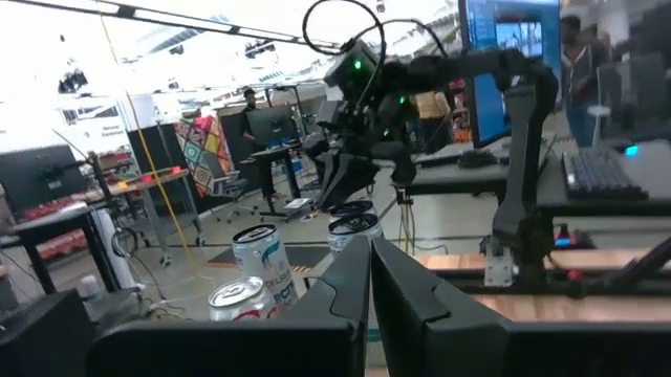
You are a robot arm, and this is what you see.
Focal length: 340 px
Compare the depth of the spot at pixel <417, 78> and the spot at pixel <279, 116>. Which is farther?
The spot at pixel <279, 116> is more distant.

From the camera, how far is the spot at pixel <289, 237> (m)?
Somewhere near 3.74m.

What depth does the camera see the spot at pixel <107, 263> at (m)?
2.94m, roughly.

Tell me the distance between the camera and the spot at pixel <350, 282>. Use m.
0.07m.

